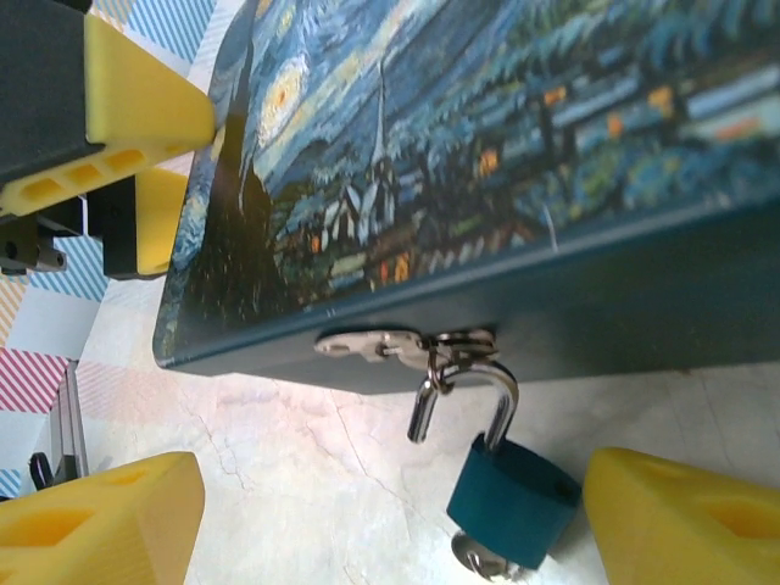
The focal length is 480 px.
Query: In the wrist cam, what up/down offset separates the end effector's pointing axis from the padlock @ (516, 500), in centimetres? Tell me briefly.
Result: Around 0.9 cm down, I think.
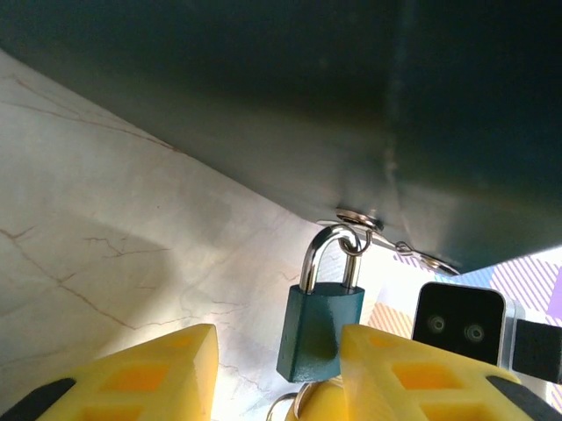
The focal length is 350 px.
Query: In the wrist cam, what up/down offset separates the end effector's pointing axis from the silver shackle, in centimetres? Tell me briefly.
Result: Around 2.1 cm up, I think.
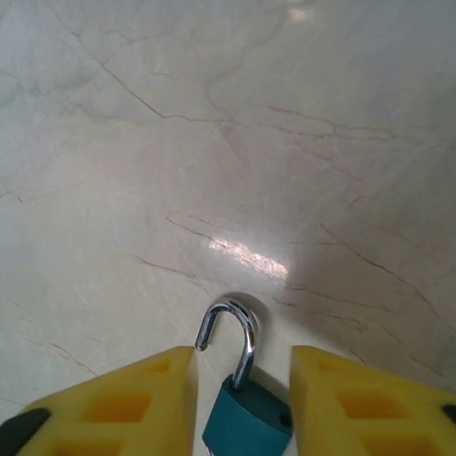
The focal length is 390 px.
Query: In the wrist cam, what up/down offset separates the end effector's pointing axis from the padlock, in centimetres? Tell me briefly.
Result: Around 2.7 cm down, I think.
